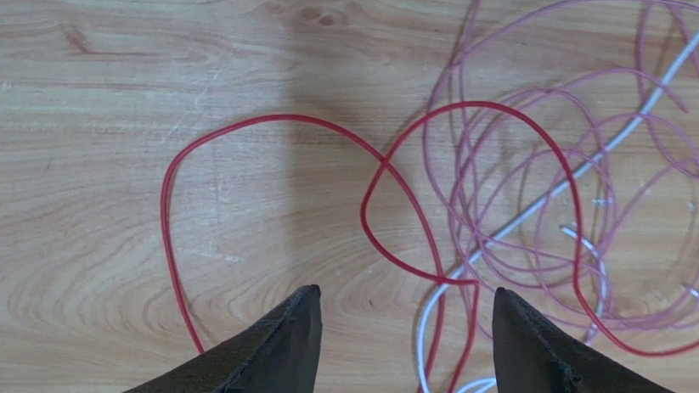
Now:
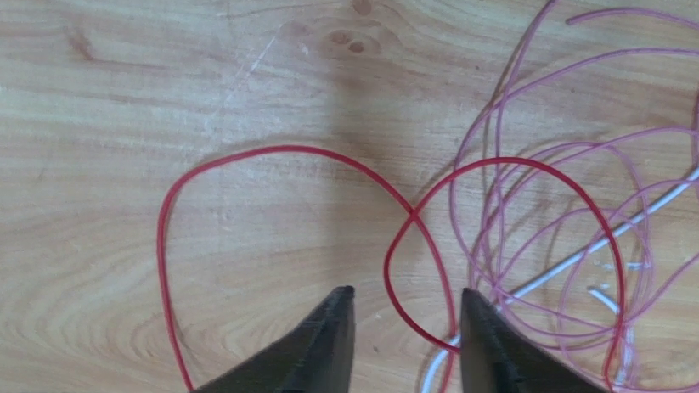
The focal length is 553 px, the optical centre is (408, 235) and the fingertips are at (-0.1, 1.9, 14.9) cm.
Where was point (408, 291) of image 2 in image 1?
[396, 244]
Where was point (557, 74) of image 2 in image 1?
[507, 29]
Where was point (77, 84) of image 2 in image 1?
[76, 76]
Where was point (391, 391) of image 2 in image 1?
[389, 342]
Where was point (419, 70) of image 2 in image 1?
[385, 37]
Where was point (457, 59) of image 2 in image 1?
[417, 24]
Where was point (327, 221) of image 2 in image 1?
[315, 185]
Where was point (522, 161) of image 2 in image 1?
[486, 112]
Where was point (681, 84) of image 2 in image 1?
[621, 29]
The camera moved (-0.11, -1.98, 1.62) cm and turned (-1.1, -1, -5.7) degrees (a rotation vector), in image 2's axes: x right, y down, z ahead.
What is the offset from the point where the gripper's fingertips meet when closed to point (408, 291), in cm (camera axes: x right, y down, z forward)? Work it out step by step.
Same point in image 1: (396, 244)
Lens distortion: small
Corrected for the turn = (396, 244) rotated by (1.1, 1, 5.7) degrees = (405, 233)
Parallax in y = 233 - 291 = -58 px
Pixels from centre = 233 - 235 = -2 px
Depth = (focal length × move down - pixels from centre × move ahead) / parallax = (553 × (-1.98) - (-2) × 1.62) / (-58) = (-1094.94 - (-3.24)) / (-58) = -1091.7 / (-58) = 18.8 cm
Right of the camera = (x - centre x) × depth / focal length = (408 - 408) × 18.8 / 553 = 0.0 cm
Down from the camera = (y - centre y) × depth / focal length = (291 - 235) × 18.8 / 553 = 1.9 cm
Offset = (right, down, depth) - fingertips = (0.0, 1.9, 18.8) - (-0.1, 1.9, 14.9) = (0.1, 0.0, 3.9) cm
Would closing now pinch that exact spot? no
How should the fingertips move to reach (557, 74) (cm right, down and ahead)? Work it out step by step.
Same point in image 1: (507, 29)
Lens distortion: small
Corrected for the turn = (507, 29) rotated by (1.1, 1, 5.7) degrees = (538, 28)
Parallax in y = 28 - 74 = -46 px
Pixels from centre = 28 - 235 = -207 px
Depth = (focal length × move down - pixels from centre × move ahead) / parallax = (553 × (-1.98) - (-207) × 1.62) / (-46) = (-1094.94 - (-335.34)) / (-46) = -759.6 / (-46) = 16.5 cm
Right of the camera = (x - centre x) × depth / focal length = (557 - 408) × 16.5 / 553 = 4.4 cm
Down from the camera = (y - centre y) × depth / focal length = (74 - 235) × 16.5 / 553 = -4.8 cm
Offset = (right, down, depth) - fingertips = (4.4, -4.8, 16.5) - (-0.1, 1.9, 14.9) = (4.5, -6.7, 1.6) cm
Would closing now pinch that exact spot? no
